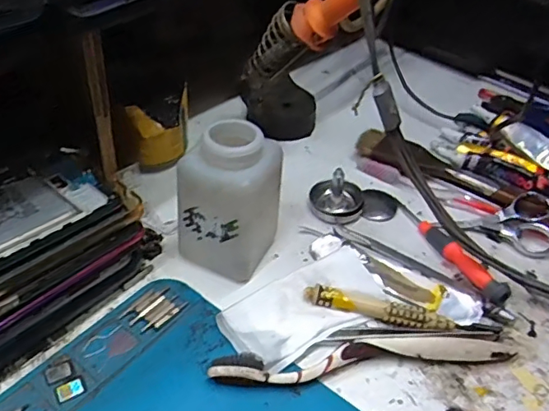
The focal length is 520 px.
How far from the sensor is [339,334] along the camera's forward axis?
31.0 centimetres

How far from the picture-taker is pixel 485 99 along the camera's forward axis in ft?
1.83

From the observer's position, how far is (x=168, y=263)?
349 millimetres

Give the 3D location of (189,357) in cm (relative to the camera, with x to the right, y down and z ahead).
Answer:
(-4.8, 8.6, 29.6)

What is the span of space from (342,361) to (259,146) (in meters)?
0.13

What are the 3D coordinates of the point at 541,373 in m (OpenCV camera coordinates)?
(0.158, 0.100, 0.311)

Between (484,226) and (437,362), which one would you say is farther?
(484,226)

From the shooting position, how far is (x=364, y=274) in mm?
341

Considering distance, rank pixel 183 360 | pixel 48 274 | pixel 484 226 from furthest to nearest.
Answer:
pixel 484 226, pixel 183 360, pixel 48 274

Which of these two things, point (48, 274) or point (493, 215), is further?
point (493, 215)

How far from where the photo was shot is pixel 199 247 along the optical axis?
0.34 metres

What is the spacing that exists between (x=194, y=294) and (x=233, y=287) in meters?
0.03

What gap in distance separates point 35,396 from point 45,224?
3.57 inches

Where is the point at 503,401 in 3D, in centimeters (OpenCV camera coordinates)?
(12.9, 11.0, 29.4)

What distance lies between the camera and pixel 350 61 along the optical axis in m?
0.61

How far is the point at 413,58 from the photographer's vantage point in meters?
0.63

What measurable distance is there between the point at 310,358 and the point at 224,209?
0.332ft

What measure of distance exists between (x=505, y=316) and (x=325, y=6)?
23.8cm

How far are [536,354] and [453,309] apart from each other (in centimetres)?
5.4

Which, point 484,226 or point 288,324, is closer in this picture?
point 288,324

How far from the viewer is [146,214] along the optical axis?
0.38 metres

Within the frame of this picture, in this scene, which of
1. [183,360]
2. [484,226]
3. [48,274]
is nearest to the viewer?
[48,274]

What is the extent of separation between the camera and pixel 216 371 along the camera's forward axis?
0.28 metres
